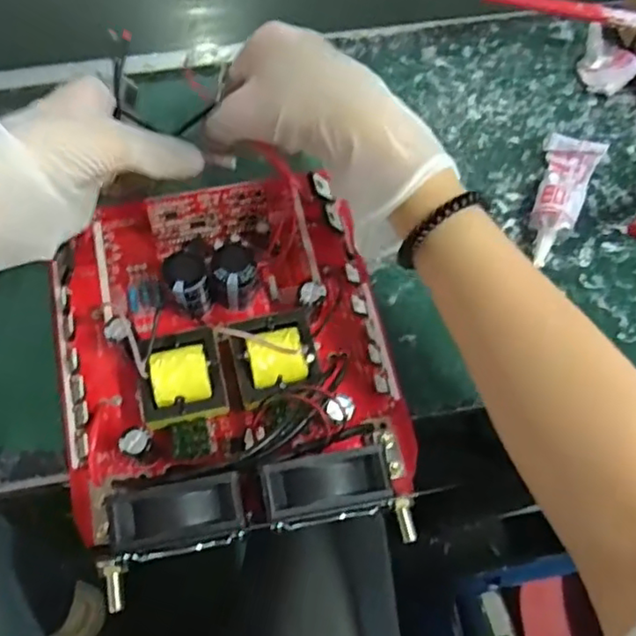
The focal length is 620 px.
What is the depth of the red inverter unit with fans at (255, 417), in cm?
33.5
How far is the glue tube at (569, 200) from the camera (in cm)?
39.3
